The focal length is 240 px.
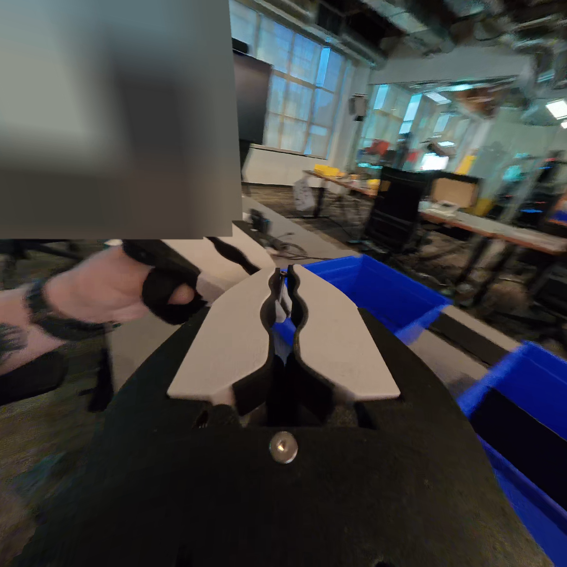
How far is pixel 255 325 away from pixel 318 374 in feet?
0.094

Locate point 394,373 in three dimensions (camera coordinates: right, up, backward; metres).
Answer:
(0.033, -0.026, -0.070)

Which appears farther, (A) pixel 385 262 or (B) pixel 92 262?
(A) pixel 385 262

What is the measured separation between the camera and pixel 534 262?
2.716m

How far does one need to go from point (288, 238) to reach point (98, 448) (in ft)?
3.032

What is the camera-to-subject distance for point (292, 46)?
458.4 centimetres

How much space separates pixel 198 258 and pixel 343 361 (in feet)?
0.348

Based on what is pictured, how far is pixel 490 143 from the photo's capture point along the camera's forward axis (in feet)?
16.215

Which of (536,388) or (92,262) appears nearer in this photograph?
(92,262)

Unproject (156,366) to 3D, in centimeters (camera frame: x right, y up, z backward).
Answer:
(-3.8, -2.5, -7.1)

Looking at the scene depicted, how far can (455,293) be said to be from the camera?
2386mm

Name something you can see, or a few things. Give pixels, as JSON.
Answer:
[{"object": "slim dark pin", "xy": [280, 286]}]

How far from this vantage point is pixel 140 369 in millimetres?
70

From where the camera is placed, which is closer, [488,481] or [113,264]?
[488,481]

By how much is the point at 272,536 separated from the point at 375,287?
1.874ft

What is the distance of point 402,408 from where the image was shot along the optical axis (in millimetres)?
61

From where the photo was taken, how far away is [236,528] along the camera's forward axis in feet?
0.130

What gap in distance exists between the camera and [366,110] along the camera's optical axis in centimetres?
333.8
